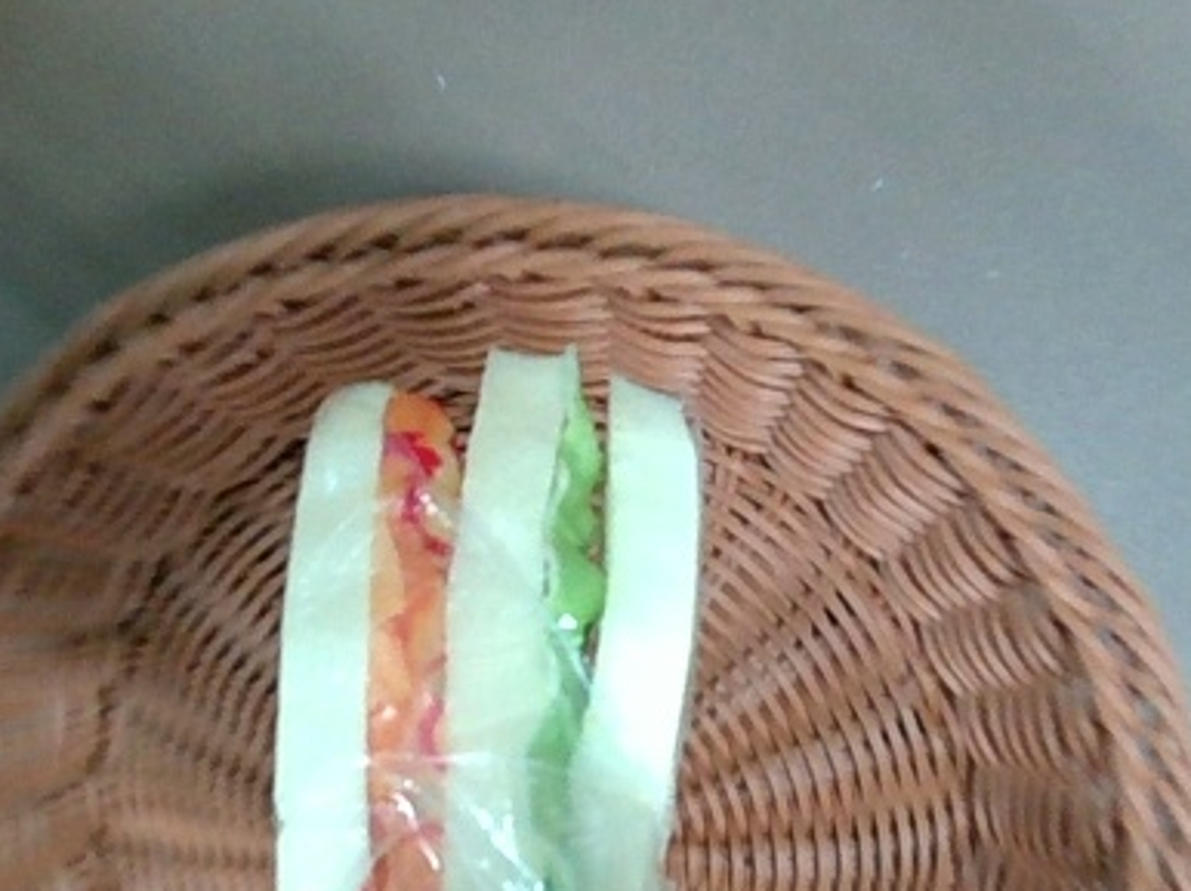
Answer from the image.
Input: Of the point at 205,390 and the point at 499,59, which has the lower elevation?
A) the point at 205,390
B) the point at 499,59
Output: B)
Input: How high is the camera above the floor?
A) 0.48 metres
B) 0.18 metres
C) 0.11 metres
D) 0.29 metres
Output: D)
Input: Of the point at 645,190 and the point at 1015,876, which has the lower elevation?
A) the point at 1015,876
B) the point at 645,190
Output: B)
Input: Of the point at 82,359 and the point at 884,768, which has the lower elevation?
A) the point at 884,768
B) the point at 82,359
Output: A)
